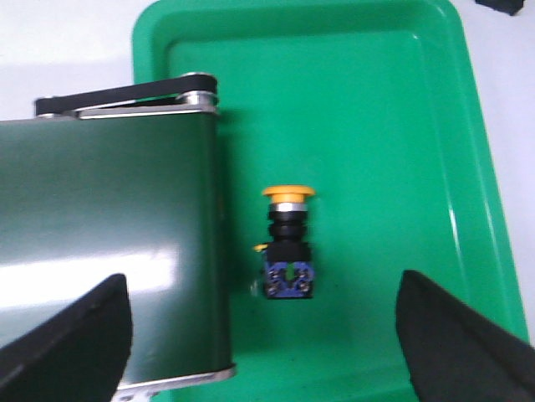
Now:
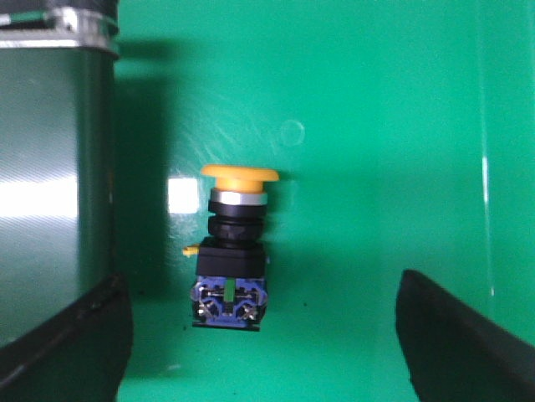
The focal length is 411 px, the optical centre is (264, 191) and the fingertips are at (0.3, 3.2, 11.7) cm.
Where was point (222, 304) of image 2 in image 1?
[286, 282]
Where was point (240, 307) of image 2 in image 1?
[297, 283]
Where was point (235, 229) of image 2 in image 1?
[290, 227]
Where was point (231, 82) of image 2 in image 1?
[271, 134]
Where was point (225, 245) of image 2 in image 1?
[283, 241]
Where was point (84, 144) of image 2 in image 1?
[204, 176]
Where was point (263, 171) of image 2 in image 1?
[305, 187]
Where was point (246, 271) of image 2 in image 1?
[300, 256]
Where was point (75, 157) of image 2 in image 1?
[200, 184]
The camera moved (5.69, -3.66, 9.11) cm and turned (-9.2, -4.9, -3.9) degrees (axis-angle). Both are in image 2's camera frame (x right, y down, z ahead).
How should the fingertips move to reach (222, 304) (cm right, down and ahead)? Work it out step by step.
Same point in image 1: (286, 282)
Lens distortion: small
Corrected for the turn = (286, 282) rotated by (9.2, 4.9, 3.9) degrees = (317, 217)
Parallax in x = 317 - 222 = 95 px
Pixels from centre = 317 - 264 = 53 px
Depth = (focal length * move right - pixels from centre * move ahead) / parallax = (411 * 5.69 - 53 * 9.11) / 95 = (2338.59 - 482.83) / 95 = 1855.76 / 95 = 19.5 cm
Right of the camera = (x - centre x) * depth / focal length = (222 - 264) * 19.5 / 411 = -2.0 cm
Down from the camera = (y - centre y) * depth / focal length = (304 - 191) * 19.5 / 411 = 5.4 cm
From the fingertips = (right, down, depth) - fingertips = (-2.0, 5.4, 19.5) - (0.3, 3.2, 11.7) = (-2.3, 2.2, 7.8) cm
Would closing now pinch that exact spot? no
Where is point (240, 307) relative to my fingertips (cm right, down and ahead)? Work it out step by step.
Same point in image 1: (297, 283)
Lens distortion: small
Corrected for the turn = (297, 283) rotated by (9.2, 4.9, 3.9) degrees = (328, 219)
Parallax in x = 328 - 240 = 88 px
Pixels from centre = 328 - 264 = 64 px
Depth = (focal length * move right - pixels from centre * move ahead) / parallax = (411 * 5.69 - 64 * 9.11) / 88 = (2338.59 - 583.04) / 88 = 1755.55 / 88 = 19.9 cm
Right of the camera = (x - centre x) * depth / focal length = (240 - 264) * 19.9 / 411 = -1.2 cm
Down from the camera = (y - centre y) * depth / focal length = (307 - 191) * 19.9 / 411 = 5.6 cm
From the fingertips = (right, down, depth) - fingertips = (-1.2, 5.6, 19.9) - (0.3, 3.2, 11.7) = (-1.5, 2.4, 8.2) cm
Would closing now pinch that exact spot? no
